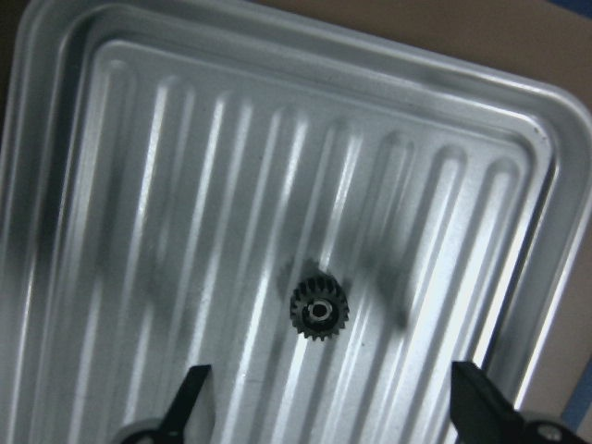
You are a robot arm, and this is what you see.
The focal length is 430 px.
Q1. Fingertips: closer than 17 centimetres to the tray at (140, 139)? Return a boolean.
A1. True

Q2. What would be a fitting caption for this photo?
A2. Small black gear on a ridged metal tray

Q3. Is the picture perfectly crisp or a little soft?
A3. A little soft

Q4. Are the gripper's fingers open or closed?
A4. The gripper is open, with its two fingers spread apart.

